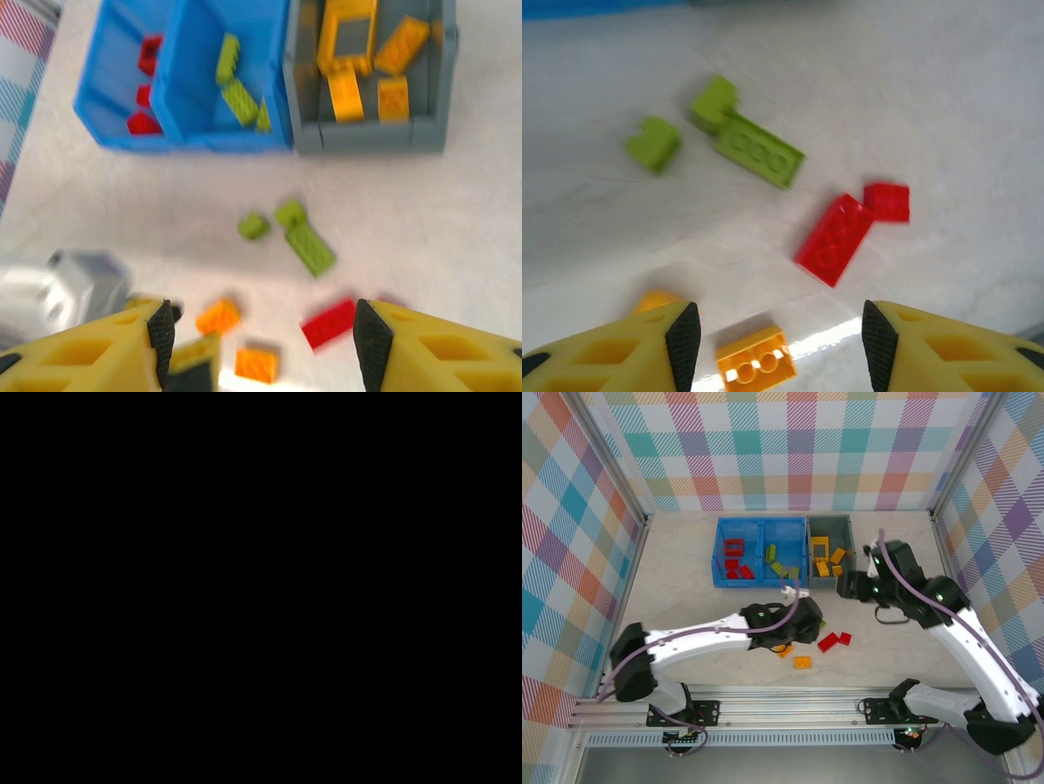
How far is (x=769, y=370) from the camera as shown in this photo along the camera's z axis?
0.210m

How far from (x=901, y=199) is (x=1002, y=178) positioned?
0.130 meters

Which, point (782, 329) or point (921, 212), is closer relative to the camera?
point (782, 329)

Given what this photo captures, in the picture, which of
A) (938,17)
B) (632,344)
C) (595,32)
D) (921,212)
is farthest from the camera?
(938,17)

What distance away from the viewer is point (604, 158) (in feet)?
0.733

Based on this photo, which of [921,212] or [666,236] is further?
[921,212]

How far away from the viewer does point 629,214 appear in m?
0.223

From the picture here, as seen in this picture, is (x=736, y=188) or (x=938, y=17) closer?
(x=736, y=188)

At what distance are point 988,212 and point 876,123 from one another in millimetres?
135

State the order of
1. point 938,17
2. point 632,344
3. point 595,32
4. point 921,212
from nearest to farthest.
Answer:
1. point 632,344
2. point 595,32
3. point 921,212
4. point 938,17

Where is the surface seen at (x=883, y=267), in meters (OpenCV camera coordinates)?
(0.087, 0.057, 0.263)

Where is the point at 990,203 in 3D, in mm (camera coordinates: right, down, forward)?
(199, 6, 297)

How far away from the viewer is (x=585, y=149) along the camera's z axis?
22.1cm

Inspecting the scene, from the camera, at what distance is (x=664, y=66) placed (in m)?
0.242

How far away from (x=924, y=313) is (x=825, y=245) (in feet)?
0.506

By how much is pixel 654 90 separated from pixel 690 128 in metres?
0.038

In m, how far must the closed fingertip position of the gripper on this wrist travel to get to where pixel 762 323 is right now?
0.153

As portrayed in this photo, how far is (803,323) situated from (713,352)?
68 mm

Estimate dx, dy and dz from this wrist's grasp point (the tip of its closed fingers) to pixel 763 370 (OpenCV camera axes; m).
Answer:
(-0.010, 0.079, 0.117)

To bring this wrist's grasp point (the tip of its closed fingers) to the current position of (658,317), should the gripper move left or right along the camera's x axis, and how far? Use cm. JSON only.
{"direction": "left", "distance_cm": 3.1}

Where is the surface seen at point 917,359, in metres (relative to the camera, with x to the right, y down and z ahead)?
(0.026, 0.031, 0.060)

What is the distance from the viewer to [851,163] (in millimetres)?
268

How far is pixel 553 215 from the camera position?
21.1 centimetres

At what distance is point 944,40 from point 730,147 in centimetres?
24.0

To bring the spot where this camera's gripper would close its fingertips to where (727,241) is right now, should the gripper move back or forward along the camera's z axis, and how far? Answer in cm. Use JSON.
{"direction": "forward", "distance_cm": 14.3}

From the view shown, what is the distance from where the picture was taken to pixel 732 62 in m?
0.255

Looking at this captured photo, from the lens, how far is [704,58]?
0.250 metres
